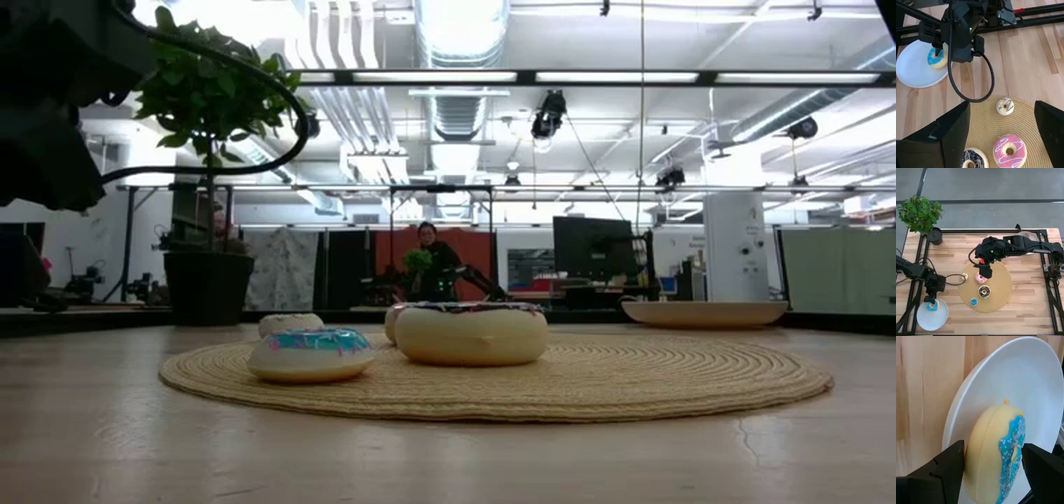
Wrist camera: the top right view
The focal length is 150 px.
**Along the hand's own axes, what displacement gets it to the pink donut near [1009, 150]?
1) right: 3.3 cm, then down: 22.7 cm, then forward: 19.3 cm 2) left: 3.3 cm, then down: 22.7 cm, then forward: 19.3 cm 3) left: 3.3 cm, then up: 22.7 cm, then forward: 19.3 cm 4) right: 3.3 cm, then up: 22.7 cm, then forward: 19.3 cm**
1

